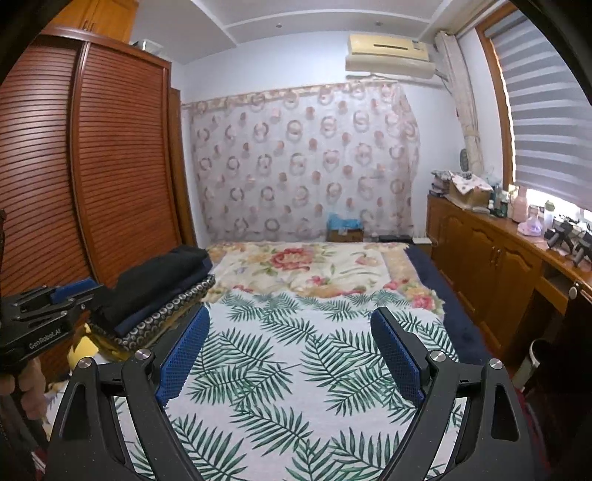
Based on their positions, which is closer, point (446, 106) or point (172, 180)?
point (172, 180)

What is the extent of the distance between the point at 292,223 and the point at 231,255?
950 mm

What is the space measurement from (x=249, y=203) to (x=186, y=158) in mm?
864

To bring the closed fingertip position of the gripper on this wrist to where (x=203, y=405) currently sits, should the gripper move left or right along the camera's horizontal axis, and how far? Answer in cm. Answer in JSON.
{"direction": "left", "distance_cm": 12.5}

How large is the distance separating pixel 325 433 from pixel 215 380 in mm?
186

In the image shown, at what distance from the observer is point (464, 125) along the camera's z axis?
1.388 meters

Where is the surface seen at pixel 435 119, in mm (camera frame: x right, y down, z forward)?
(1442, -1248, 1658)

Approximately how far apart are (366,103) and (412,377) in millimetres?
2264

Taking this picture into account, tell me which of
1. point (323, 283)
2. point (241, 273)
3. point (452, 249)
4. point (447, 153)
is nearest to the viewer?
point (323, 283)

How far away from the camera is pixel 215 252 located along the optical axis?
4.831 ft

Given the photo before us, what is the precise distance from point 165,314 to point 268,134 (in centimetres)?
199.9

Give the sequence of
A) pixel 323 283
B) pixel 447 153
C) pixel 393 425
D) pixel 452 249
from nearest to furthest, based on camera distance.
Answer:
1. pixel 393 425
2. pixel 323 283
3. pixel 452 249
4. pixel 447 153

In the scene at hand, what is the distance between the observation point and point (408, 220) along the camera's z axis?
6.679 feet

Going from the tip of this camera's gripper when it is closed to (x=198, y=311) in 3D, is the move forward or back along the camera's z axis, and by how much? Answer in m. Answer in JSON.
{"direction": "back", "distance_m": 0.022}

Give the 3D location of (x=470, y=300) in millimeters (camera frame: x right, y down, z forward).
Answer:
(1296, 394, 1224)

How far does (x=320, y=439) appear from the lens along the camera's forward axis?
0.203 metres

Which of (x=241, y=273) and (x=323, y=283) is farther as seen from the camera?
(x=241, y=273)

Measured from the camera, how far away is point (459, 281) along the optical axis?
1.401 metres

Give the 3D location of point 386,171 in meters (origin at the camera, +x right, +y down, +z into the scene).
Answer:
(0.904, -0.690, 1.923)

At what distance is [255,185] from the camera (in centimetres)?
217.8

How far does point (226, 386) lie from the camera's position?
0.954ft

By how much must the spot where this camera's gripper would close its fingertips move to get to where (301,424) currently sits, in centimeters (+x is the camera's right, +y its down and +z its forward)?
(1.4, 19.3, 9.9)

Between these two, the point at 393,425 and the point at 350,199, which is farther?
the point at 350,199

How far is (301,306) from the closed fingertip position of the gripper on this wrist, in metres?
0.777

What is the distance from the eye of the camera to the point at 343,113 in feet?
5.977

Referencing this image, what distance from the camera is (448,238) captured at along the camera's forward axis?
1589mm

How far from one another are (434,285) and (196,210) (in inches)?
90.31
